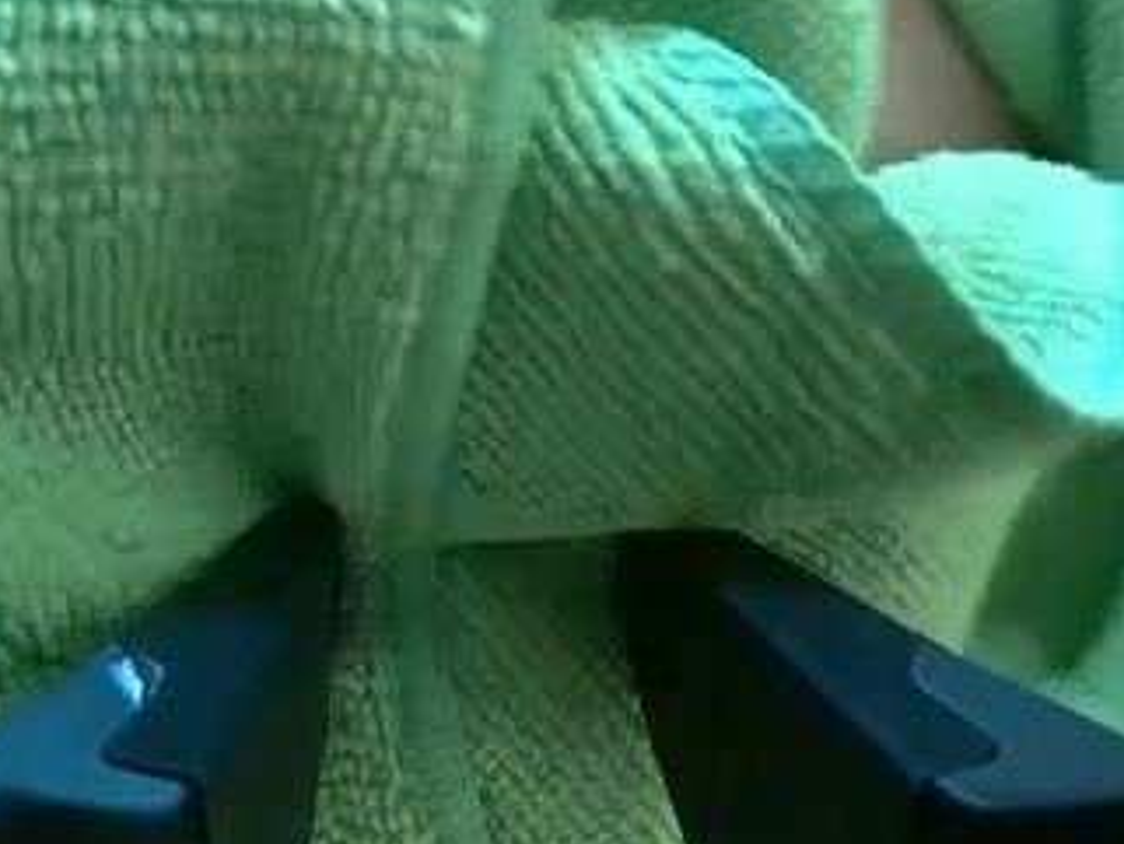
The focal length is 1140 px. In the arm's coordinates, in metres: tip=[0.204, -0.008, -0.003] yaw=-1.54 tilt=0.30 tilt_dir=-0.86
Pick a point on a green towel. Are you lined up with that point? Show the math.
Green towel: pixel (411, 499)
Going straight down, the gripper lands at: (507, 559)
Gap right in the picture ≈ -0.013 m
Gap up in the picture ≈ 0.010 m
Picture right, in the arm's axes = (cos(yaw), sin(yaw)) = (cos(-1.54), sin(-1.54)) = (0.031, -1.000)
Picture up, in the arm's axes = (-sin(yaw), cos(yaw)) = (1.000, 0.031)
Move = gap right × picture right + gap up × picture up = -0.013 × (0.031, -1.000) + 0.010 × (1.000, 0.031) = (0.010, 0.013) m
Goal = tip + move = (0.204, -0.008) + (0.010, 0.013) = (0.214, 0.005) m
Distance to move = √(0.010² + 0.013²) = 0.016 m
Lined up (within 0.02 m)? 0.016 < 0.02, so yes
